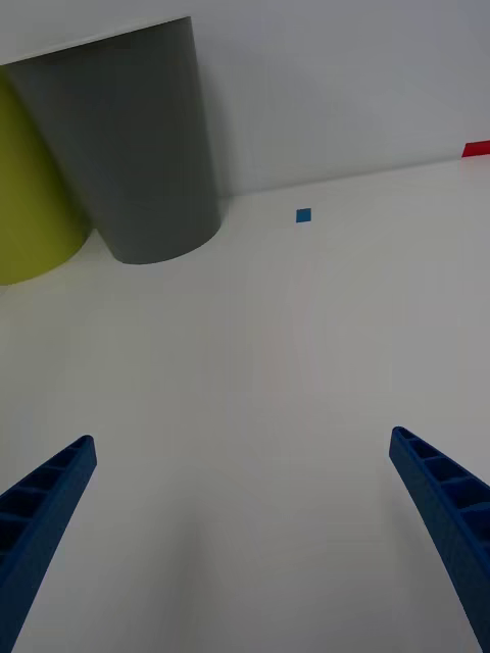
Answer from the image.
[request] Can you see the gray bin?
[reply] yes
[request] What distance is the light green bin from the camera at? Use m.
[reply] 0.533
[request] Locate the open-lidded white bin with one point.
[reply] not in this picture
